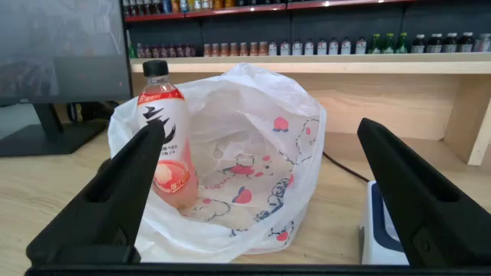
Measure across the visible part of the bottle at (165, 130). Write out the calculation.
Physical span ≈ 20.1 cm
Endpoints: (152, 60), (181, 208)
Span in pixels = √((181 - 152)² + (208 - 60)²) = 151 px
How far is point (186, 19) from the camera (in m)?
1.967
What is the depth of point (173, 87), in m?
0.319
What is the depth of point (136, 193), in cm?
8.9
